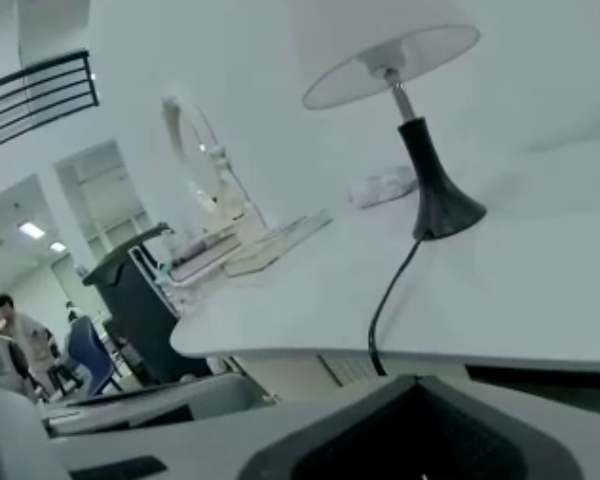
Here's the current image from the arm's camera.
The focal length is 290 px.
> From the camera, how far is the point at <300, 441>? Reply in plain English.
About 0.069 m from the camera.
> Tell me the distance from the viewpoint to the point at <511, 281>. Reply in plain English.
It's about 0.162 m away.
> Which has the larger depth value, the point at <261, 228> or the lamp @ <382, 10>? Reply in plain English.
That's the point at <261, 228>.
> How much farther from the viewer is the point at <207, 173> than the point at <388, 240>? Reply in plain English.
Something like 1.373 m.
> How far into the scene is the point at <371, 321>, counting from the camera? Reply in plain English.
Maybe 0.227 m.
